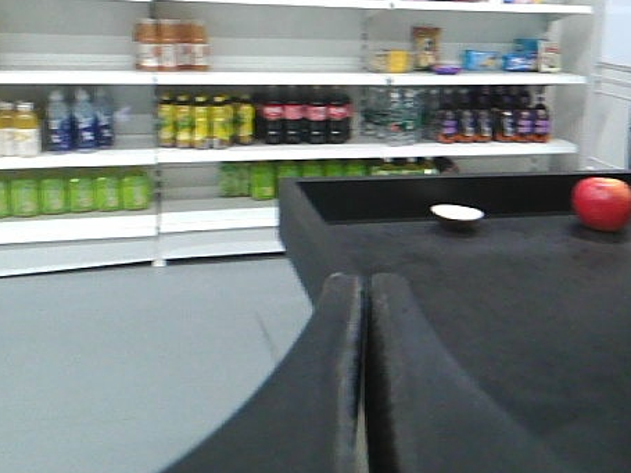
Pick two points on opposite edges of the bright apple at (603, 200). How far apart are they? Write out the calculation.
Physical size ~ 8.3 cm
Endpoints: (603, 178), (603, 229)
Size in pixels = 229 - 178 = 51 px
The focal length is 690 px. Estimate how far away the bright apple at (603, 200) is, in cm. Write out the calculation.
Distance = focal length * physical size / size in pixels = 690 * 8.3 / 51 = 112.3 cm
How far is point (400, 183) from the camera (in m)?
1.124
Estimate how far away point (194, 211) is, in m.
2.684
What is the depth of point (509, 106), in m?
2.956
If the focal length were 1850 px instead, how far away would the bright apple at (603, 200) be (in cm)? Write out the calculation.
Distance = focal length * physical size / size in pixels = 1850 * 8.3 / 51 = 301.1 cm
